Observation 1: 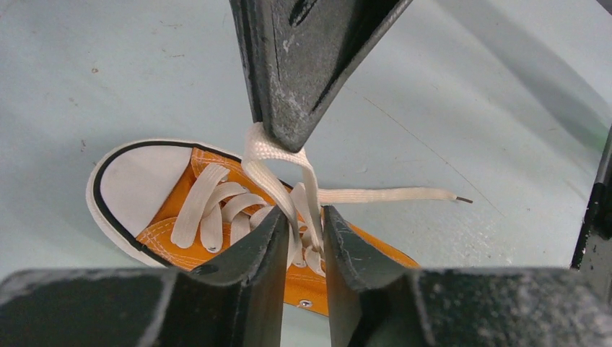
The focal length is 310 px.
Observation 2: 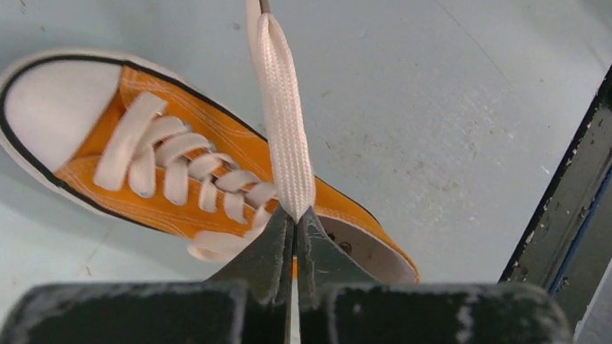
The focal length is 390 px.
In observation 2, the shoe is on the left.
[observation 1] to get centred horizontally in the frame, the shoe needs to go right.
